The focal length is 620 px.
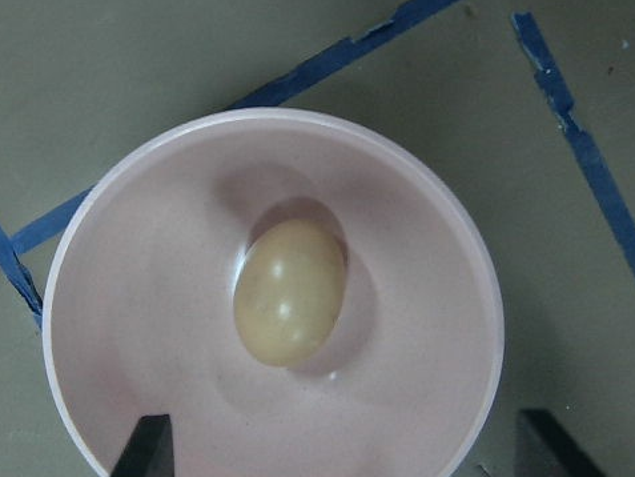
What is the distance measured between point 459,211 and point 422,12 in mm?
98

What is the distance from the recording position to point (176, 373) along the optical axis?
0.25 meters

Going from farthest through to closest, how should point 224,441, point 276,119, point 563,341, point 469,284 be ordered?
point 563,341 → point 224,441 → point 469,284 → point 276,119

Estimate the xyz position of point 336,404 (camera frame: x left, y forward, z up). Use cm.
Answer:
(-0.7, 25.6, -6.8)

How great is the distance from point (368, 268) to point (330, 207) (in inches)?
1.16

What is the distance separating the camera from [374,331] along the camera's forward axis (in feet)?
0.84

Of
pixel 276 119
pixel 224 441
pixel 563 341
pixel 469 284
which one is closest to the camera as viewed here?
pixel 276 119

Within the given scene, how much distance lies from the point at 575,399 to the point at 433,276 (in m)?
0.10

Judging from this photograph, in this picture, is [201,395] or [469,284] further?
[201,395]

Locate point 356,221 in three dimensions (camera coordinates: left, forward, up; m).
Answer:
(-0.015, 0.246, 0.007)

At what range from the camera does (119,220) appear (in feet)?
0.69

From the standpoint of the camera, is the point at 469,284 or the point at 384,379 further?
the point at 384,379

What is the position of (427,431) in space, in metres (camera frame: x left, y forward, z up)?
(-0.039, 0.221, -0.067)

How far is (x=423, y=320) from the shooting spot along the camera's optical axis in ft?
0.78

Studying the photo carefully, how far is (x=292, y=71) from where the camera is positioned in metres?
0.25

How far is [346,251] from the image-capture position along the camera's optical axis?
250 mm

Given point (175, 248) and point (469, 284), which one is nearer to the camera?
point (469, 284)

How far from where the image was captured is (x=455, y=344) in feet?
0.72

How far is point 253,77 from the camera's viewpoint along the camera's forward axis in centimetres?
25.0

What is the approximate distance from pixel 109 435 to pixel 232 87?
140 millimetres

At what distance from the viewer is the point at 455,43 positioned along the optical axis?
248mm

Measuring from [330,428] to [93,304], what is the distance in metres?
0.10

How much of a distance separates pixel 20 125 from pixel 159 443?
17.4 centimetres
